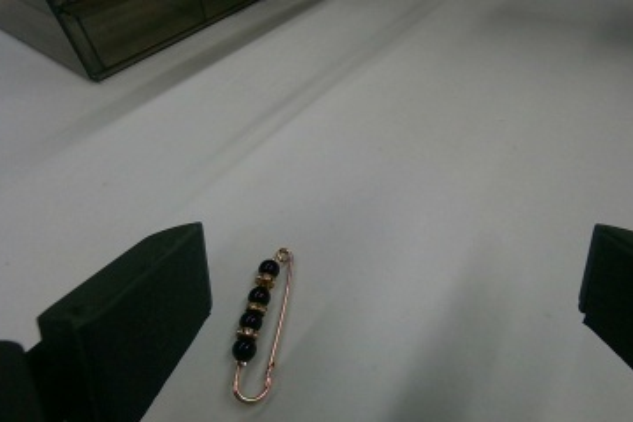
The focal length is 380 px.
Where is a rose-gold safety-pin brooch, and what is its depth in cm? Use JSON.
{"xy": [250, 322], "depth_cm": 12.9}
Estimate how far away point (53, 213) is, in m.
0.155
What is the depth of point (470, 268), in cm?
15.4
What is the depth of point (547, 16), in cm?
29.6
